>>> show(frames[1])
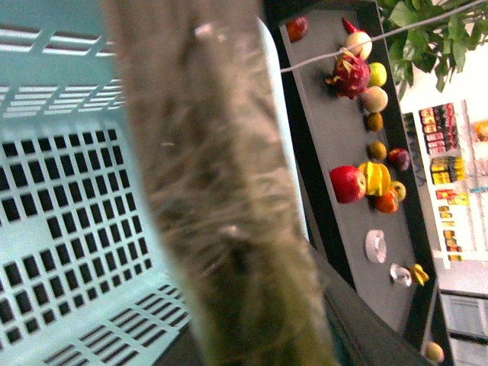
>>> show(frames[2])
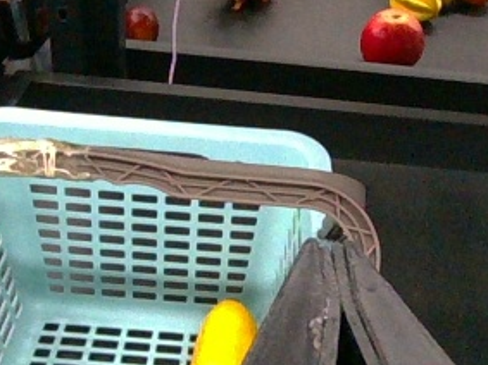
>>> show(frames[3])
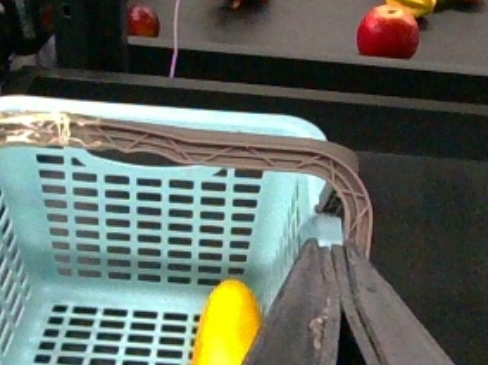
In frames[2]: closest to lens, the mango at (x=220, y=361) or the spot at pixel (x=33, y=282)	The mango at (x=220, y=361)
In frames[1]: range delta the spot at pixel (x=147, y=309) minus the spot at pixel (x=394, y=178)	-89 cm
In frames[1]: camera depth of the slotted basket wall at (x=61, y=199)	30 cm
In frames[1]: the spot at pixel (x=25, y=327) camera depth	26 cm
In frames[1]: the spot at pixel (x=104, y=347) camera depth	28 cm
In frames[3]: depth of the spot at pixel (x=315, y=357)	7 cm
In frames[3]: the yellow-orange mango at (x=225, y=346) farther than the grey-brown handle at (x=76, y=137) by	21 cm
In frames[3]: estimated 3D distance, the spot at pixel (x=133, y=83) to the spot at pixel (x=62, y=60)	10 cm
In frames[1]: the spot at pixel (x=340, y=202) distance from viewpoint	77 cm
